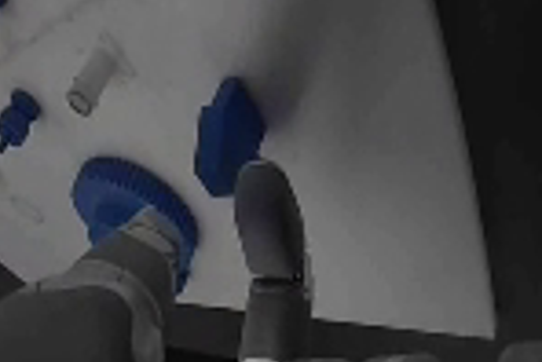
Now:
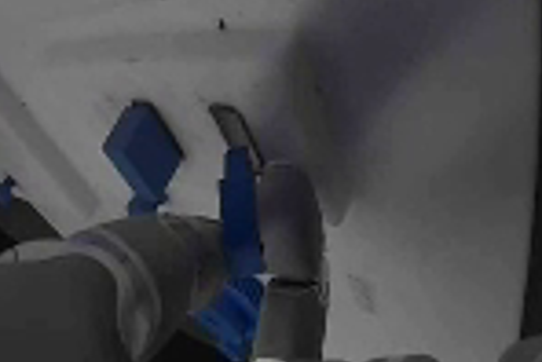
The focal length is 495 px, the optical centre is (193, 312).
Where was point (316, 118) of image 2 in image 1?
out of view
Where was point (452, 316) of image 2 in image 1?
[350, 55]
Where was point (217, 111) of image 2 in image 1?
out of view
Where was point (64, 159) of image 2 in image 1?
out of view
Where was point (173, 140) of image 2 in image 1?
out of view
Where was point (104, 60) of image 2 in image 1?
out of view
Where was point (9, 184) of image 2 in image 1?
out of view
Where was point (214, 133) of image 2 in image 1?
out of view
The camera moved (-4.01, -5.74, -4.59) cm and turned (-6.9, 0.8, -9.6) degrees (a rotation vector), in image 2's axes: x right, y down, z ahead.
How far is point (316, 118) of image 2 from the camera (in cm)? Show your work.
Same point in image 1: out of view, so can't triangulate
Depth by eye ≈ 11.7 cm
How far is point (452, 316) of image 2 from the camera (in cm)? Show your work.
Same point in image 1: (350, 55)
Lens distortion: too large to triangulate
Depth by eye ≈ 15.1 cm
